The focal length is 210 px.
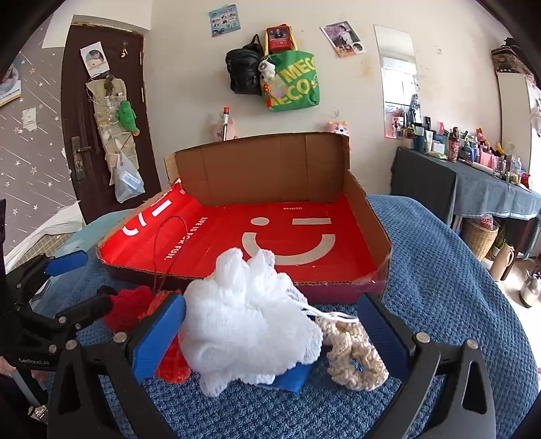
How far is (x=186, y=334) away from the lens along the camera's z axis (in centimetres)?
9.7

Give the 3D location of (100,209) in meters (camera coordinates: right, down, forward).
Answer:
(-1.051, -0.157, 0.950)

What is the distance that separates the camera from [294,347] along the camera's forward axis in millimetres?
102

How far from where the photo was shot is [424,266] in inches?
8.50

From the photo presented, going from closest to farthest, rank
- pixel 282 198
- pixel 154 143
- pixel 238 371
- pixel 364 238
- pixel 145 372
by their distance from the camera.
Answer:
pixel 145 372 → pixel 238 371 → pixel 364 238 → pixel 282 198 → pixel 154 143

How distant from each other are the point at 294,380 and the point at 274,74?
4.116 feet

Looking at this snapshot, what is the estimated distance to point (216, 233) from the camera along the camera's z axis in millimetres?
331

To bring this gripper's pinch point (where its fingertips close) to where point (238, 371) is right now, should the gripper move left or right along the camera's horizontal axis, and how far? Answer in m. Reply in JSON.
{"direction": "left", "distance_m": 0.019}

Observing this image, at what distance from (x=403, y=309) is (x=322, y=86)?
133.7 cm

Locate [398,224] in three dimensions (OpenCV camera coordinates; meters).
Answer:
(0.219, -0.018, 0.306)

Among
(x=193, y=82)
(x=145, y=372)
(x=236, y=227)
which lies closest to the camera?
(x=145, y=372)

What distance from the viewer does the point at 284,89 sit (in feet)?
3.141

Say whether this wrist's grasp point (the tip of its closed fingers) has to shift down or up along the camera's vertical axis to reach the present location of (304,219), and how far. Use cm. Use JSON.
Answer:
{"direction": "up", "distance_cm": 6.3}

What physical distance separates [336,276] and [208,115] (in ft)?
4.670

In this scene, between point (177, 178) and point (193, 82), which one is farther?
point (193, 82)

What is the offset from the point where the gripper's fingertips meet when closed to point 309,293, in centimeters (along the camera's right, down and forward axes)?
(3.2, 1.5, 4.4)

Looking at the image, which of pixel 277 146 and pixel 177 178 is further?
pixel 177 178

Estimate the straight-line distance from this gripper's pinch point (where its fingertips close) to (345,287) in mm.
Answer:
69

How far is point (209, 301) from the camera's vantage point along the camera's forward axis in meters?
0.102

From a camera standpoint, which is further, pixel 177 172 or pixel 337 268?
pixel 177 172

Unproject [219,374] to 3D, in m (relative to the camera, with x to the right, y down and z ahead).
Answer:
(-0.029, 0.078, 0.095)

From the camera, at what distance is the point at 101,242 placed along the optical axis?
0.225 metres

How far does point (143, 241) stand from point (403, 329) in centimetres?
35.6

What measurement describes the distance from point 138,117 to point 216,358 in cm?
173.6

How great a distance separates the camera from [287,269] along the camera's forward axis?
9.51 inches

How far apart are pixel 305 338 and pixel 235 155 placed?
35.8 centimetres

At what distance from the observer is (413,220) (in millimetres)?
312
